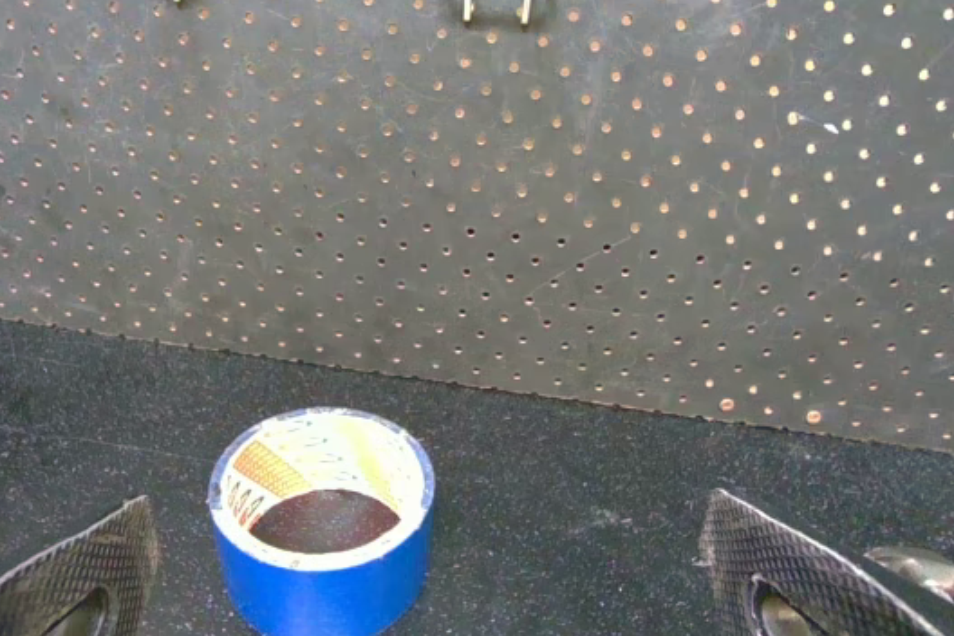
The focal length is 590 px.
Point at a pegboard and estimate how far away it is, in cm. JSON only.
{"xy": [644, 205], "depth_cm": 32.0}
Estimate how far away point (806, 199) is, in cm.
30.6
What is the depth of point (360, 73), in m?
0.314
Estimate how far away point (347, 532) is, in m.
0.283
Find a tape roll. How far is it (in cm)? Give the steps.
Location: (322, 568)
Edge pixels: (214, 523), (429, 523)
Apparent span = 429 − 214 = 215 px
True span ≈ 8.1 cm
Depth = focal length × true span / apparent span = 590 × 8.1 / 215 = 22.2 cm
